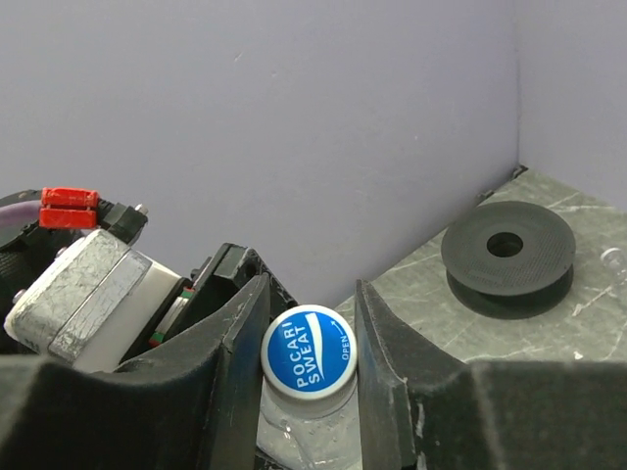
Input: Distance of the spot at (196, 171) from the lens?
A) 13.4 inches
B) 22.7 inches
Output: B) 22.7 inches
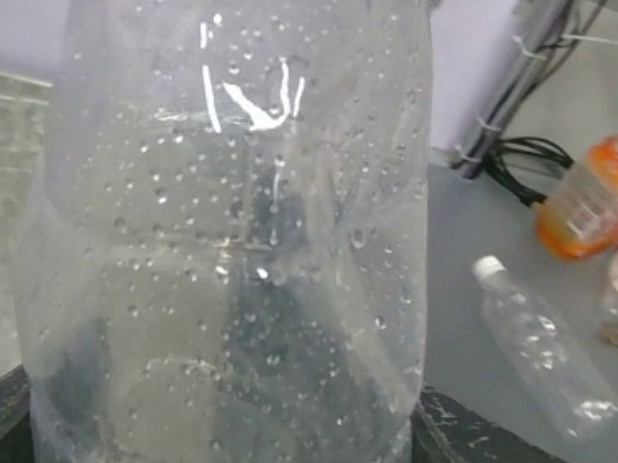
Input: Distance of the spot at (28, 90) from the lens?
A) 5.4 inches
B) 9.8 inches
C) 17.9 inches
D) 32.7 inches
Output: D) 32.7 inches
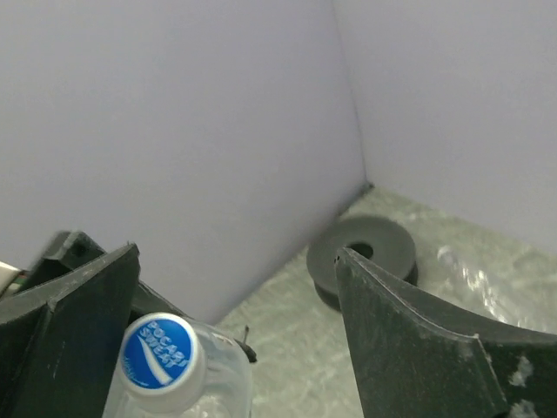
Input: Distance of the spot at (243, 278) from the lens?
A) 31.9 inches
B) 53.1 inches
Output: A) 31.9 inches
